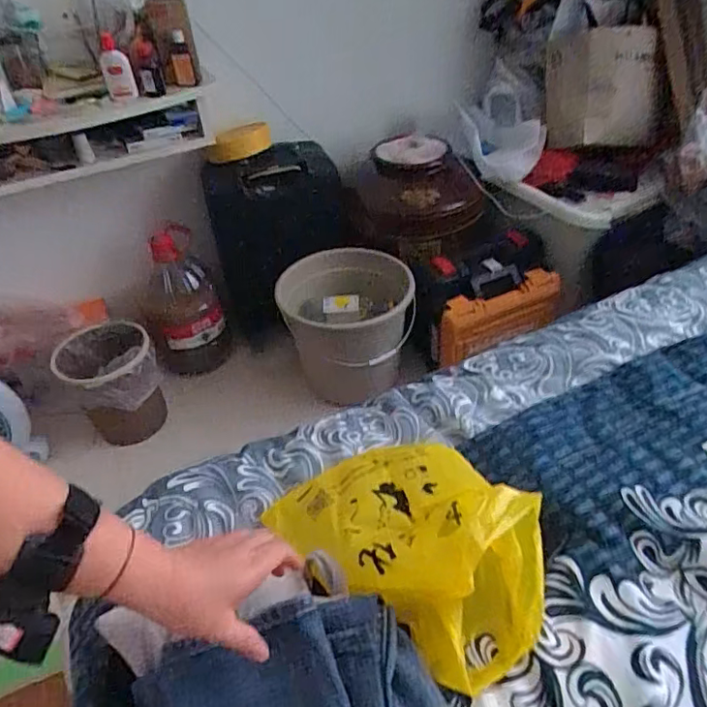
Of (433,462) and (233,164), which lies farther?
(233,164)

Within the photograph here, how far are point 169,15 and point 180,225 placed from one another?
57.4 centimetres

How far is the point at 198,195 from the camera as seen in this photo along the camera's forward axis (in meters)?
1.562

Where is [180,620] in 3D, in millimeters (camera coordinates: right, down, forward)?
(-124, 191, 400)

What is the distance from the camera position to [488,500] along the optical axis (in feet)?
1.741

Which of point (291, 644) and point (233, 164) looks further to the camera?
point (233, 164)

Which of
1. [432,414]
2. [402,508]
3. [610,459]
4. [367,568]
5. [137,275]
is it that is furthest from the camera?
[137,275]

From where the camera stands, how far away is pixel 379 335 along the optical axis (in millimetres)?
1470

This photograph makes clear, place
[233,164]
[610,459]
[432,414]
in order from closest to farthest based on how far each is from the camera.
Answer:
1. [610,459]
2. [432,414]
3. [233,164]

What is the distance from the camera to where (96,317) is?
1.692 metres

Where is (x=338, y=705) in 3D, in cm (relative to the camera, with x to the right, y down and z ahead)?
(-1.2, 28.6, 45.4)

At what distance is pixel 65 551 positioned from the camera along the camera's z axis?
0.346m

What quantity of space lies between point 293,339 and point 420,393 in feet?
3.067

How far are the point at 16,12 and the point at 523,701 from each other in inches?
62.26

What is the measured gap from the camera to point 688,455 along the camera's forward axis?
68.0cm

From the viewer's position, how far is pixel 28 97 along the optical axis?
1305 millimetres

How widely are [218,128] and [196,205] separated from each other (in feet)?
0.792

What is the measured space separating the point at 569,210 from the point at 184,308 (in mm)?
1163

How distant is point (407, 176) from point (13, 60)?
3.360 feet

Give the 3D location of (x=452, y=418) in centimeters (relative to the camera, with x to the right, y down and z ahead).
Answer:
(13.8, 9.1, 78.0)

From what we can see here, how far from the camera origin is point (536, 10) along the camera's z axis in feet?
5.307

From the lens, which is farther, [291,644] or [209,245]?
[209,245]

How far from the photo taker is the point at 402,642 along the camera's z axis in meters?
0.501
